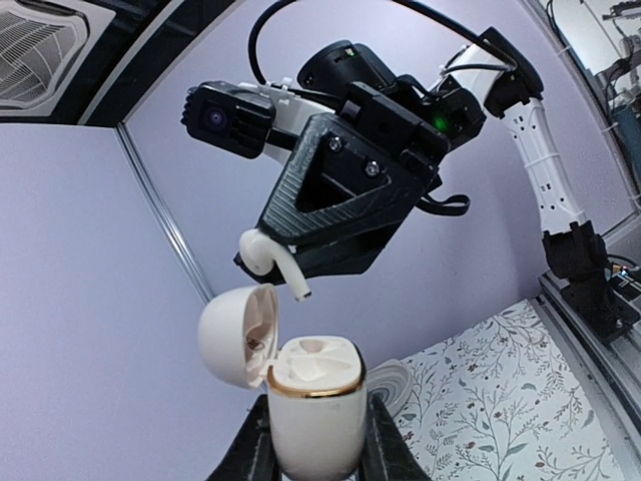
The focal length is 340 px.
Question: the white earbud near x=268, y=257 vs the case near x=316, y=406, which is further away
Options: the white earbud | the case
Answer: the white earbud

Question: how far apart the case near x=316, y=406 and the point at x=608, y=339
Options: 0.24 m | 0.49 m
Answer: 0.49 m

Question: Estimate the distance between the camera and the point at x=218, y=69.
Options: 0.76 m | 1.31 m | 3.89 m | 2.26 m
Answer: 0.76 m

